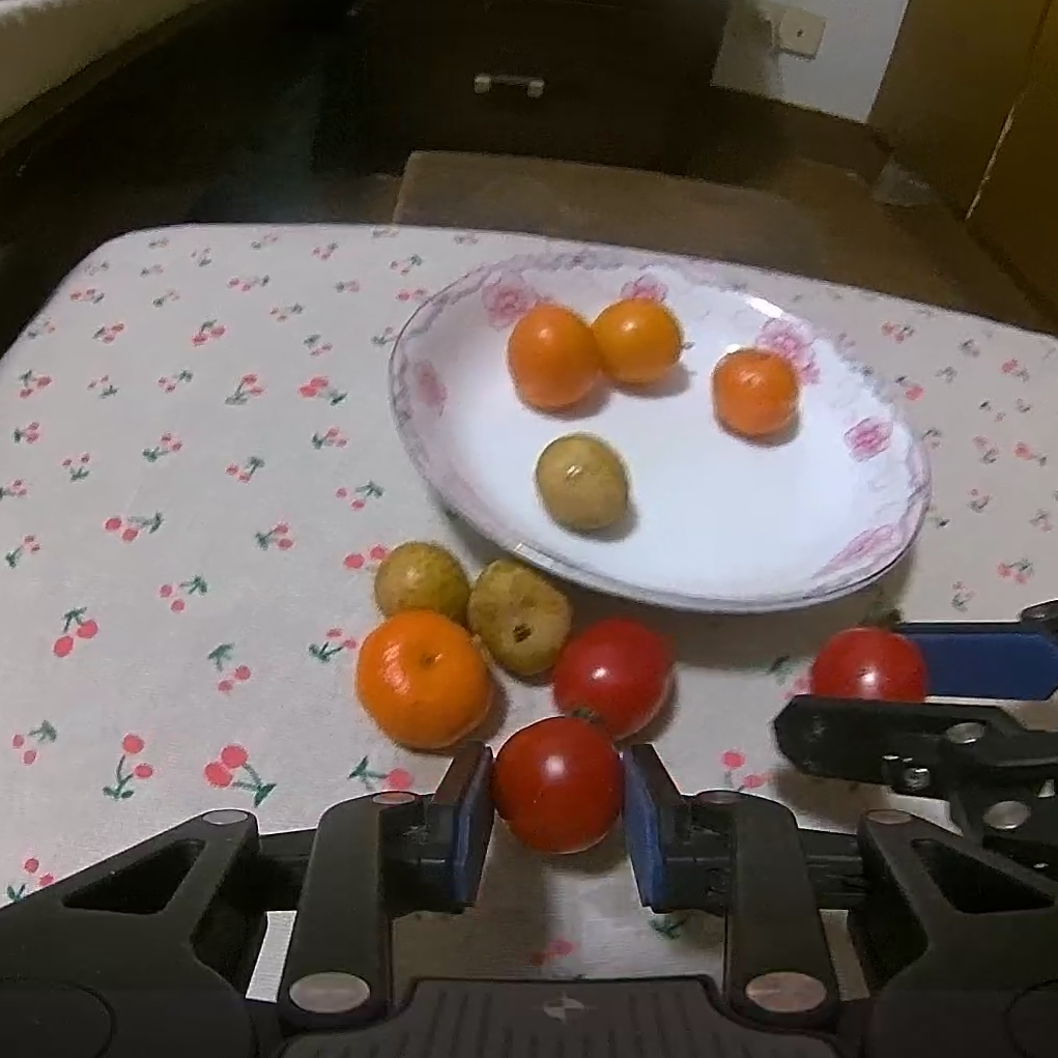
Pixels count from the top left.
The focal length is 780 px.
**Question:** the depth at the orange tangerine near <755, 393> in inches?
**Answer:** 10.5

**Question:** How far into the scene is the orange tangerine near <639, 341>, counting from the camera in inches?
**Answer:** 10.7

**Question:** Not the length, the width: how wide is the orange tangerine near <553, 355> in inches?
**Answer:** 1.2

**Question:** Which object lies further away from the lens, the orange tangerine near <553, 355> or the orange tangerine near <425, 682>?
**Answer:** orange tangerine near <553, 355>

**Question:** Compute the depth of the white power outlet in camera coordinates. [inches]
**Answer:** 44.4

